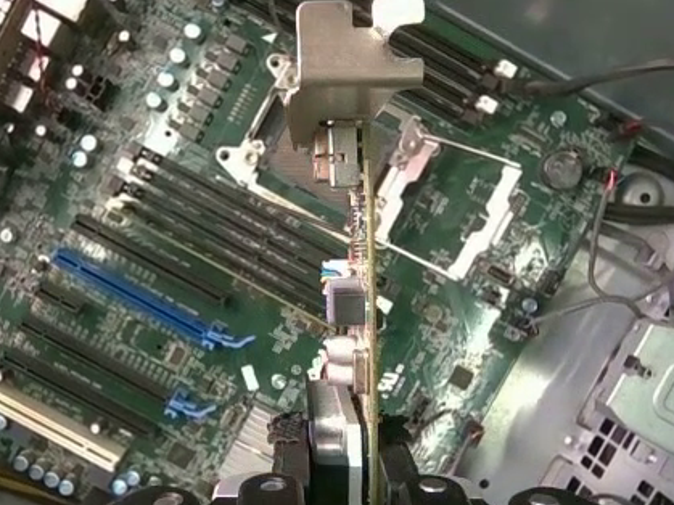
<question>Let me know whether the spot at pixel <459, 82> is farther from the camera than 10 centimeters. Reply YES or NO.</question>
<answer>YES</answer>
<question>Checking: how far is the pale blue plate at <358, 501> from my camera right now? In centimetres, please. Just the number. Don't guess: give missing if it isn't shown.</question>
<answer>missing</answer>
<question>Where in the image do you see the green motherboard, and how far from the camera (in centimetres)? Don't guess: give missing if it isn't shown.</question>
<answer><179, 164>, 33.0 centimeters</answer>
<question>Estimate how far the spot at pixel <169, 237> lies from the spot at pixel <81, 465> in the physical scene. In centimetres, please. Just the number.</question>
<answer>13.3</answer>
